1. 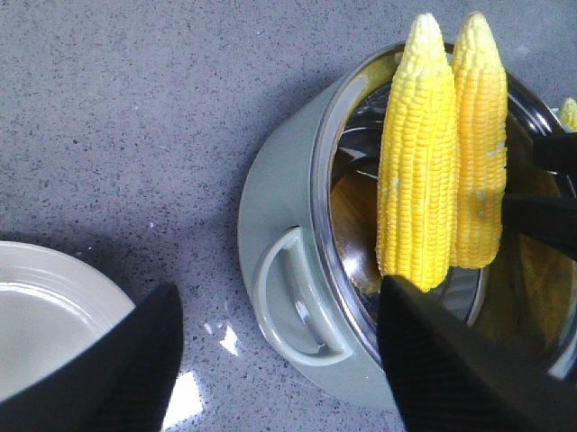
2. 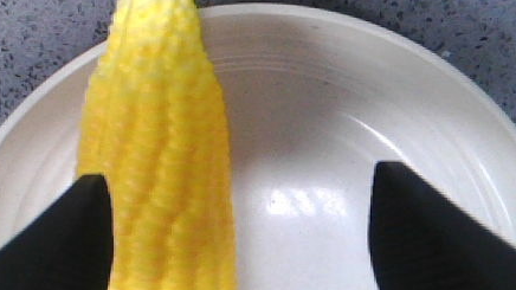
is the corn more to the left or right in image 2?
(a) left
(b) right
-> (a)
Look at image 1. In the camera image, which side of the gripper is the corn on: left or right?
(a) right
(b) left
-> (a)
